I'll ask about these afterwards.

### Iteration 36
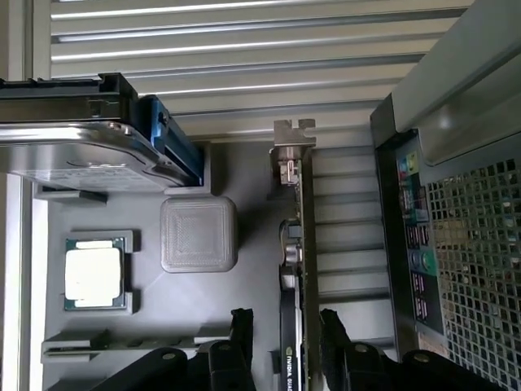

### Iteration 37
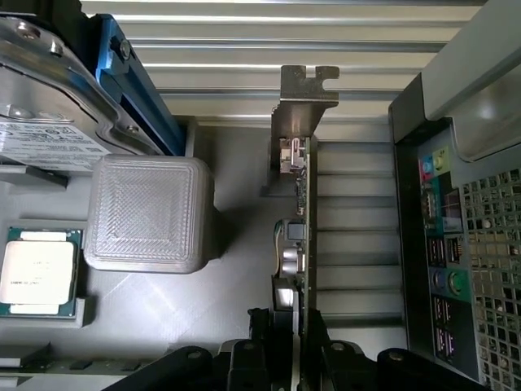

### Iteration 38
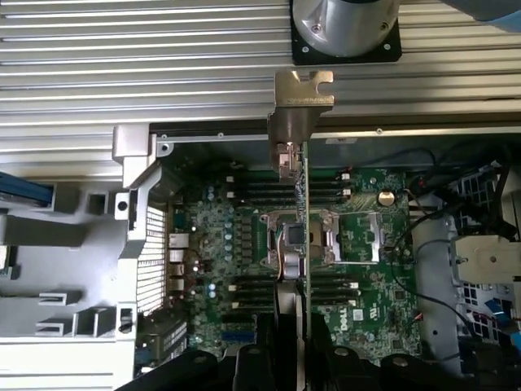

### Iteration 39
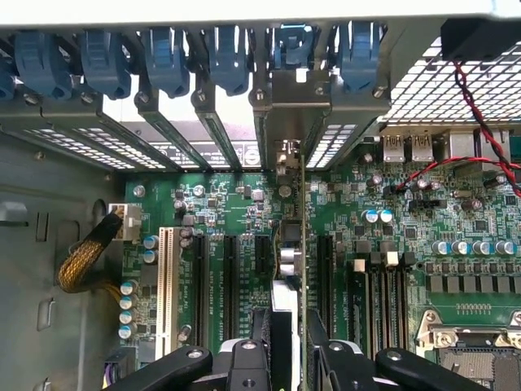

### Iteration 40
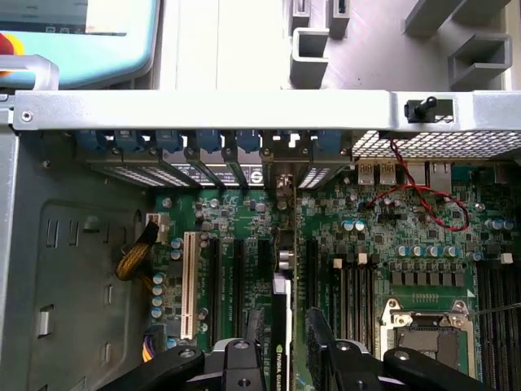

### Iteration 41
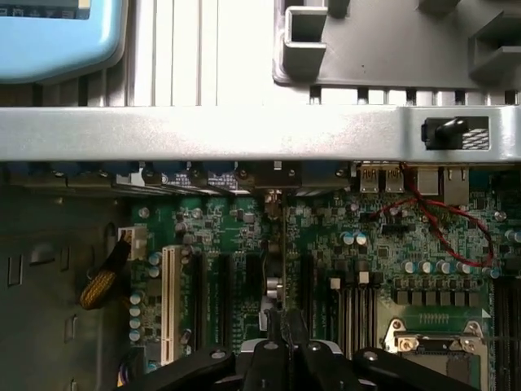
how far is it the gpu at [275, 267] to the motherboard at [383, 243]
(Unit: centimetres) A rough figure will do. ~10cm
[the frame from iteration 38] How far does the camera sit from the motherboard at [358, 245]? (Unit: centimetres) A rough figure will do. The motherboard at [358, 245] sits about 41cm away.
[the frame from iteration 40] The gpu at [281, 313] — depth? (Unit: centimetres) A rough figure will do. About 20cm from the camera.
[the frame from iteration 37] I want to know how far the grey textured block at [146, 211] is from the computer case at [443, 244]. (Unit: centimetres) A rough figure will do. My estimate is 17cm.
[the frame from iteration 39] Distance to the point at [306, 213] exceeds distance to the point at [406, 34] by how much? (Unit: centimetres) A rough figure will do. Around 12cm, I think.
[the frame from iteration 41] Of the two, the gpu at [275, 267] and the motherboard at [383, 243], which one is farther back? My answer is the motherboard.
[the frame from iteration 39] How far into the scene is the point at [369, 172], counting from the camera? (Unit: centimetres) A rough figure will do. I'd estimate 22cm.
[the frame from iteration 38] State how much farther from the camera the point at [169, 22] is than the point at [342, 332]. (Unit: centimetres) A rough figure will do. About 10cm.
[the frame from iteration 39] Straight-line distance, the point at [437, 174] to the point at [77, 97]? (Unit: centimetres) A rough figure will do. That's roughly 21cm.
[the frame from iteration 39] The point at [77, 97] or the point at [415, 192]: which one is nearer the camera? The point at [77, 97] is closer.
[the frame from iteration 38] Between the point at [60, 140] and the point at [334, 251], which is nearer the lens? That's the point at [334, 251].
